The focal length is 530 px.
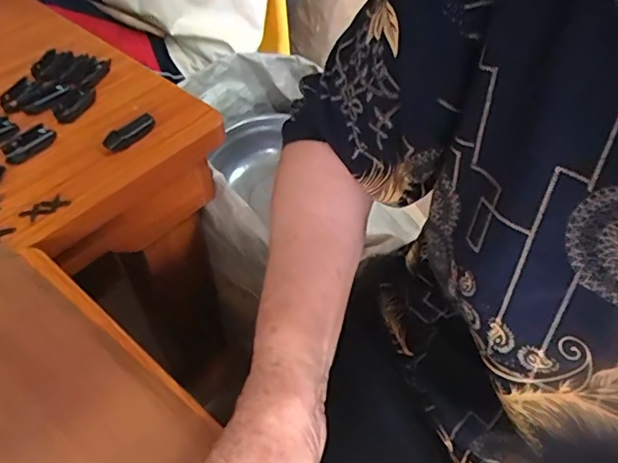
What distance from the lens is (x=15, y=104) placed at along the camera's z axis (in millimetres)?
537

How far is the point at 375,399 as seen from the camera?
54.2cm

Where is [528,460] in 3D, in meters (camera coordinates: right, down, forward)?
(0.144, 0.151, 0.352)

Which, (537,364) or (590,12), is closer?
(590,12)

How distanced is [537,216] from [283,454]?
16.6cm

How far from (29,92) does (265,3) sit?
51.5 cm

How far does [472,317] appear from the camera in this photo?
32.1 centimetres

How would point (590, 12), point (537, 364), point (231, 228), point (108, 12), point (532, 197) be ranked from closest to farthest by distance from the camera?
point (590, 12) < point (532, 197) < point (537, 364) < point (231, 228) < point (108, 12)

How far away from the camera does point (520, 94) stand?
0.249 metres

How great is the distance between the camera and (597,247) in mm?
245

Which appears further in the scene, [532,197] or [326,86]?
[326,86]

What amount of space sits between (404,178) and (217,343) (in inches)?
24.84

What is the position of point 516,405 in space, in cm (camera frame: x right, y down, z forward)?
(12.4, 10.4, 31.8)

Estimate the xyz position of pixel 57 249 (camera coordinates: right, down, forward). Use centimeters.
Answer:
(-21.4, 1.5, 45.3)

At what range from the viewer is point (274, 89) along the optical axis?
82.7cm

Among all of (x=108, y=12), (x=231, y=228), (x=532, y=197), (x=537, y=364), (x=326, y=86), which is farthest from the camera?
(x=108, y=12)

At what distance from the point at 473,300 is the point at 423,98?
12.1cm

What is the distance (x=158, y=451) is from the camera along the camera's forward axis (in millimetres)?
325

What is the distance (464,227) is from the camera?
31.6cm

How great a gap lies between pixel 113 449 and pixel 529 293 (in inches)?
10.26

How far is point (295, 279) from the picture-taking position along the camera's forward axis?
1.028 ft

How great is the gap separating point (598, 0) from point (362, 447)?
1.434ft

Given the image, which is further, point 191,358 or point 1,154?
point 191,358
